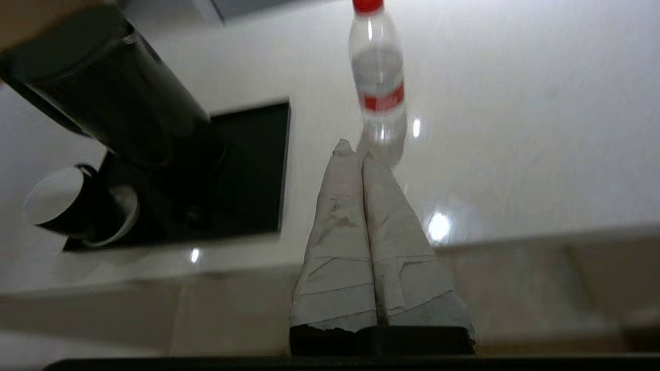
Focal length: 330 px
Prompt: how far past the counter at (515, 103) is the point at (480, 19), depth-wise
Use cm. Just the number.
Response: 10.5

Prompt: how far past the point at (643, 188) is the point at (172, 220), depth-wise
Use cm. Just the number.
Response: 12.8

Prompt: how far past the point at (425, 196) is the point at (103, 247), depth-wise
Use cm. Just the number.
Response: 7.7

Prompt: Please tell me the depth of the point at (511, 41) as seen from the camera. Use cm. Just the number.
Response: 51.8

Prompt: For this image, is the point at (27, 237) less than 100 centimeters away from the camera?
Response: yes

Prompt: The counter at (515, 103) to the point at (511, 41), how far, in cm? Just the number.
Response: 13.1

